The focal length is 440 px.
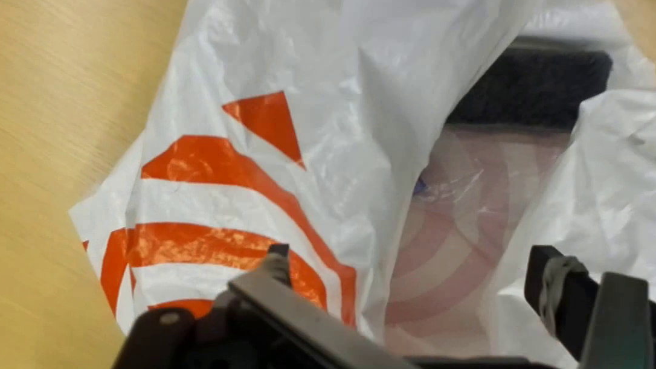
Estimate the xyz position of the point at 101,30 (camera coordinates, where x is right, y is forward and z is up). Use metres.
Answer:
(-0.179, 0.354, 0.122)

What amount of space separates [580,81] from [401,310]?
8.59 inches

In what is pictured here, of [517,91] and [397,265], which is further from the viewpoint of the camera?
[397,265]

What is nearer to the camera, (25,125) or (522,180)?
(522,180)

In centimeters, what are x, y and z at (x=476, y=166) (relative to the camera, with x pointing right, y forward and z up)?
(11.2, 33.6, 1.3)

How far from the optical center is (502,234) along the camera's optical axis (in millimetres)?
344

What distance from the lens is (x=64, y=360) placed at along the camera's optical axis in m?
0.454

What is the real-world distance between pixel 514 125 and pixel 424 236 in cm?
10.7

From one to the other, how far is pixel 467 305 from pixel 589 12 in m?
0.229

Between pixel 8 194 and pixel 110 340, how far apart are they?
0.553ft

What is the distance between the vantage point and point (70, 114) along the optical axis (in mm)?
378

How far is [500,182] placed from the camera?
337 millimetres

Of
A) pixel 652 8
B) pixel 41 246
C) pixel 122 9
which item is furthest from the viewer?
pixel 41 246

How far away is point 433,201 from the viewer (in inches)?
13.67

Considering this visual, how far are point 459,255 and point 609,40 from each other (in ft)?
0.590

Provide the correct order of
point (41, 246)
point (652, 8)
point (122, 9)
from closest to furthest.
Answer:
point (652, 8) < point (122, 9) < point (41, 246)

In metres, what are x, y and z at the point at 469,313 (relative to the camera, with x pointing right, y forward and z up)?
(0.117, 0.365, -0.107)

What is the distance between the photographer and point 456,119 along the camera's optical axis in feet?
1.040

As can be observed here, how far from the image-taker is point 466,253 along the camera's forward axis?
352 millimetres

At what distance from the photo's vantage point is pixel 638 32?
0.973 feet

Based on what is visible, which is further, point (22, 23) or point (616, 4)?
point (22, 23)

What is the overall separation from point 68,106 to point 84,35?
0.062 metres

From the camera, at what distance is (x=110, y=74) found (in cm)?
36.3
